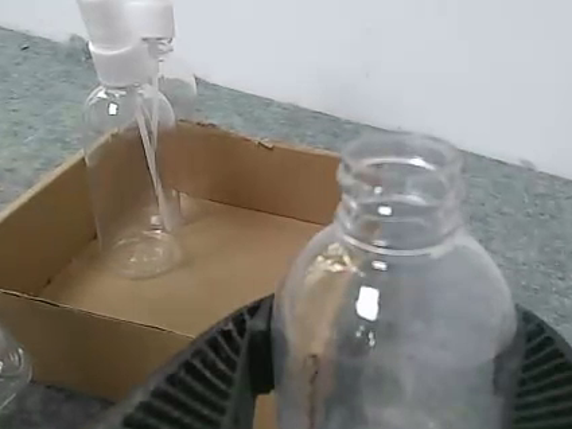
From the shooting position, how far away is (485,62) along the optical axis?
16.64 inches

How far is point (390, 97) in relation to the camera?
471 mm

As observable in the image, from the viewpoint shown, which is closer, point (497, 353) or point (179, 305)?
point (497, 353)

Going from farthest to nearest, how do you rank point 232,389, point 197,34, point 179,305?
point 197,34, point 179,305, point 232,389

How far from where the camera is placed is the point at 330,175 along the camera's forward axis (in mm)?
349

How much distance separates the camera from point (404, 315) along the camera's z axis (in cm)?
10.4

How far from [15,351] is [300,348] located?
18.8 centimetres

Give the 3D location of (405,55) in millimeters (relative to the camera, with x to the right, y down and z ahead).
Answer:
(90, -120, 448)

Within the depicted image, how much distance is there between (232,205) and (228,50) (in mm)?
188

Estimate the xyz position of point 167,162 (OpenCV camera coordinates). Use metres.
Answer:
(-0.061, -0.027, 0.324)

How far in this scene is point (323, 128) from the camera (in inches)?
18.87

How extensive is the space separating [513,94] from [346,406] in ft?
1.22

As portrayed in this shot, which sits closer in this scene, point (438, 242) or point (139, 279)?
point (438, 242)

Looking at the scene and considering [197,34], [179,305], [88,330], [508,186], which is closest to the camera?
[88,330]

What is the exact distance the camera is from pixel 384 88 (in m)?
0.47

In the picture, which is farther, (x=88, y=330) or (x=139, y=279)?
(x=139, y=279)

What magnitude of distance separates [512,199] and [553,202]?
3.0 centimetres

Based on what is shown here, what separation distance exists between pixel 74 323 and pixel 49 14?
1.421 feet

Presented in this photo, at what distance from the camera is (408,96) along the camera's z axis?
463 mm

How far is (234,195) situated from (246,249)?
4.4 centimetres

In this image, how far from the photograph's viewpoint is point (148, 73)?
27.9 centimetres

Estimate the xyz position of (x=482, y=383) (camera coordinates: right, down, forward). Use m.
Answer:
(0.035, 0.030, 0.106)

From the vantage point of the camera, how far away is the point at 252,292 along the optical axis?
32.3cm
